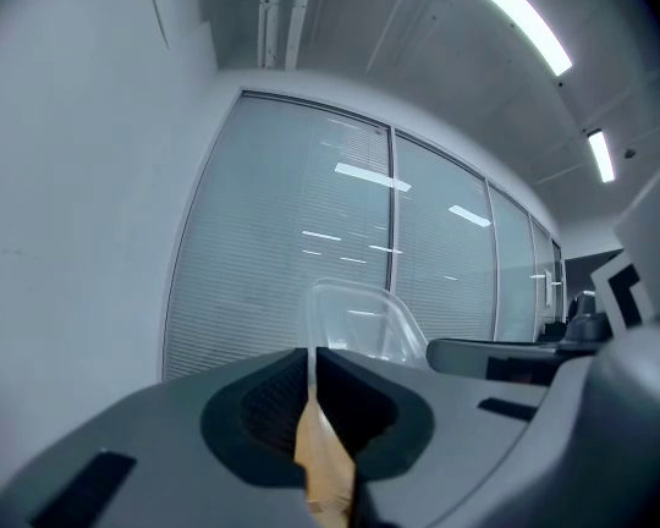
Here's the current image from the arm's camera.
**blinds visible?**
Yes

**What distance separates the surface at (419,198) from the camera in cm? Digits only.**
108.8

